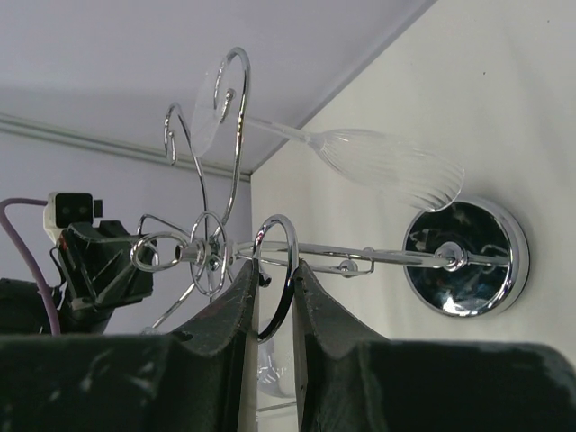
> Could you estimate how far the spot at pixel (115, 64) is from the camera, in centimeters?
65.8 cm
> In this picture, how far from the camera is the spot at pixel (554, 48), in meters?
0.382 m
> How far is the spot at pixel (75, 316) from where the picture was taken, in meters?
0.385 m
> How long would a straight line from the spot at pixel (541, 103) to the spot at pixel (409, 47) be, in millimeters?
251 mm
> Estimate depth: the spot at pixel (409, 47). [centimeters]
56.8 cm
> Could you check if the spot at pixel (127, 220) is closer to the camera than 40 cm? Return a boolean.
False
